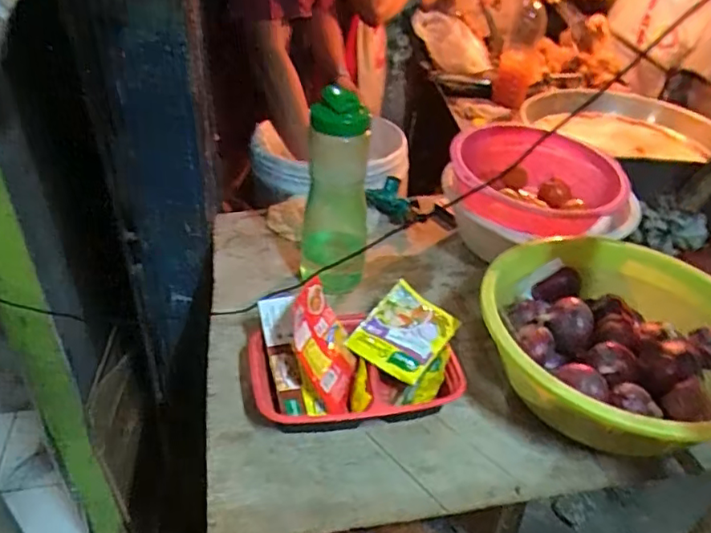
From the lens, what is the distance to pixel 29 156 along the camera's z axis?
80.8 centimetres

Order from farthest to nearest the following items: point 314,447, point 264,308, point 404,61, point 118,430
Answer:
1. point 404,61
2. point 118,430
3. point 264,308
4. point 314,447

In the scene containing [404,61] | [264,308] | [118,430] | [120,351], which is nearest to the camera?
[264,308]

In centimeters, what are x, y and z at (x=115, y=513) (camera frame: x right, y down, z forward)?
(-49.3, 50.7, 118.4)

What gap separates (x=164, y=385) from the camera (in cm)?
113.6

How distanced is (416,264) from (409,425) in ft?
0.942

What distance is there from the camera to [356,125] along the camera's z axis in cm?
64.8

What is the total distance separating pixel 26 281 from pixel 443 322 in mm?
591

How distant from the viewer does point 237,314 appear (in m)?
0.709

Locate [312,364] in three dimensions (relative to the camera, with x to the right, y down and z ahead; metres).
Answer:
(-0.043, 0.099, 0.578)

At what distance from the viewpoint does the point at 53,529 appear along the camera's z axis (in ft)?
4.147

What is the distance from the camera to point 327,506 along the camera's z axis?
52.1 centimetres

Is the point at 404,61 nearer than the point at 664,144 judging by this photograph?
No

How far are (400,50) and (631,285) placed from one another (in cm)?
157.3

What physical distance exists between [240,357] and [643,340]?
0.431 meters

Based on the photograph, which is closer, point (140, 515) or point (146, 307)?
point (146, 307)

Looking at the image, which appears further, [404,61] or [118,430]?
[404,61]

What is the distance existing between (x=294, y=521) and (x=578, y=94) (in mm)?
1374

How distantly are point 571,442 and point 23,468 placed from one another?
4.374ft

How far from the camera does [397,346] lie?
0.639m

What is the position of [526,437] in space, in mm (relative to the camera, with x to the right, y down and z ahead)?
(180, 179, 606)

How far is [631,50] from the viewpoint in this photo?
1686 mm

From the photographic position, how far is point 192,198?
87.5 centimetres
